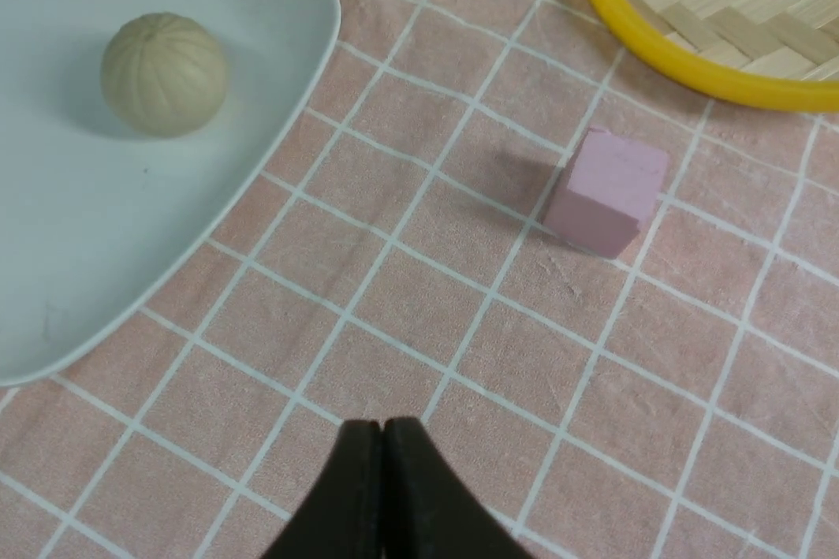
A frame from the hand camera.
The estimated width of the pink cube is 1.5 inches.
